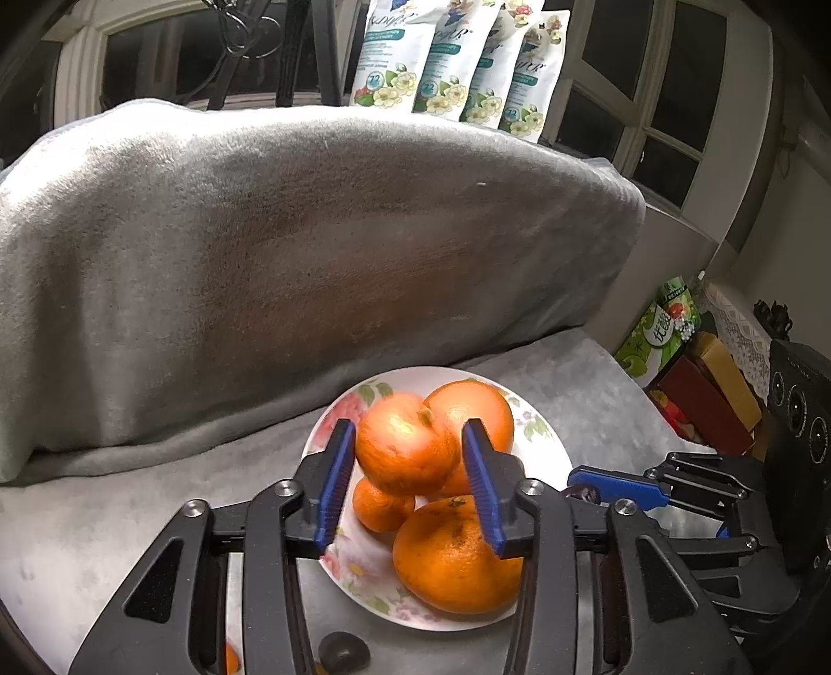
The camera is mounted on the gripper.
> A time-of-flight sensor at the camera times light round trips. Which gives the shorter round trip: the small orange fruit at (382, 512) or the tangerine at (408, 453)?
the tangerine
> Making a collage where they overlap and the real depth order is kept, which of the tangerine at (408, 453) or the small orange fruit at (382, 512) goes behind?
the small orange fruit
